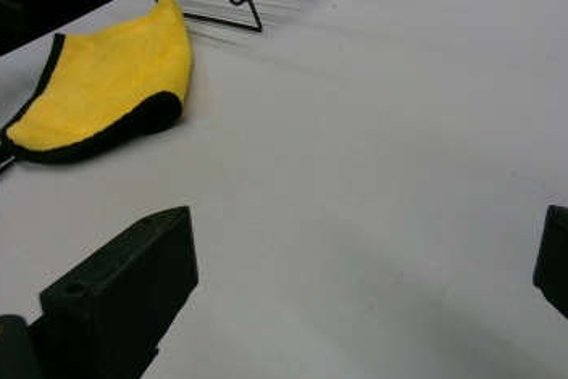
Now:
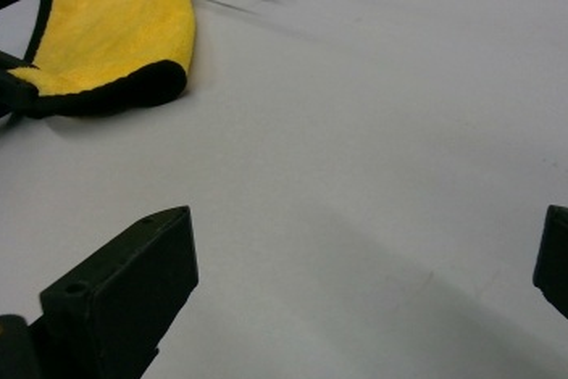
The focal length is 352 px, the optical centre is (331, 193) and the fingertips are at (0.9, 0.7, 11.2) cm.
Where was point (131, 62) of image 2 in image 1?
[133, 95]
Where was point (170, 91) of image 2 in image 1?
[168, 119]
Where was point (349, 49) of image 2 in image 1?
[334, 76]
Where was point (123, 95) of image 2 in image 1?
[127, 128]
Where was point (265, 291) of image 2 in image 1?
[254, 296]
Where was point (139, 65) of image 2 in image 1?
[140, 99]
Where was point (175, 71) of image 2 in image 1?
[172, 101]
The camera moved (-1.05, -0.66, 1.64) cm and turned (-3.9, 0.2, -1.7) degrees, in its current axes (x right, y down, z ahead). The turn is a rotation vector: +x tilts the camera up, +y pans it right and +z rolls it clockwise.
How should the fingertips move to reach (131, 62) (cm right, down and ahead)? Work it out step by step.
In image 1: (133, 95)
Lens distortion: small
With the camera's turn undone = (133, 95) rotated by (3.9, -0.2, 1.7) degrees = (130, 62)
Disparity in x = 130 - 131 = -1 px, too small to triangulate
Depth ≈ 26.4 cm
Right of the camera ≈ -15.2 cm
Down from the camera ≈ -10.0 cm
Offset = (right, down, depth) - fingertips = (-15.2, -10.0, 26.4) - (0.9, 0.7, 11.2) = (-16.1, -10.7, 15.2) cm
Between the fingers? no
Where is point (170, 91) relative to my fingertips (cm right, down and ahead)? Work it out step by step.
In image 1: (168, 119)
Lens distortion: small
With the camera's turn undone = (168, 119) rotated by (3.9, -0.2, 1.7) degrees = (166, 88)
Disparity in x = 166 - 170 = -4 px, too small to triangulate
Depth ≈ 24.9 cm
Right of the camera = (x - centre x) × depth / focal length = (170 - 331) × 24.9 / 352 = -11.4 cm
Down from the camera = (y - centre y) × depth / focal length = (91 - 193) × 24.9 / 352 = -7.2 cm
Offset = (right, down, depth) - fingertips = (-11.4, -7.2, 24.9) - (0.9, 0.7, 11.2) = (-12.3, -7.9, 13.7) cm
Between the fingers? no
